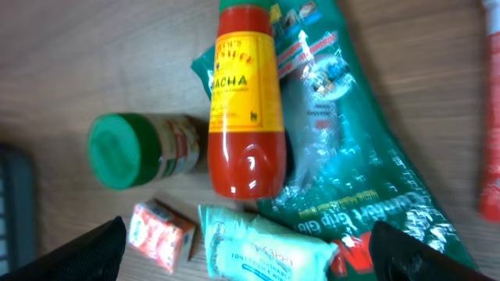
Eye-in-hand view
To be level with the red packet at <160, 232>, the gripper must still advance 0.130 meters.
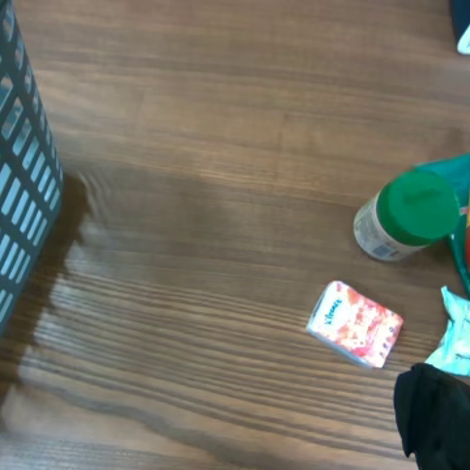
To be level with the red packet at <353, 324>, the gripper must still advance 0.248 meters.
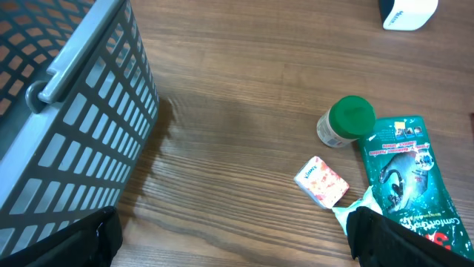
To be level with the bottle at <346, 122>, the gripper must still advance 0.267 meters.
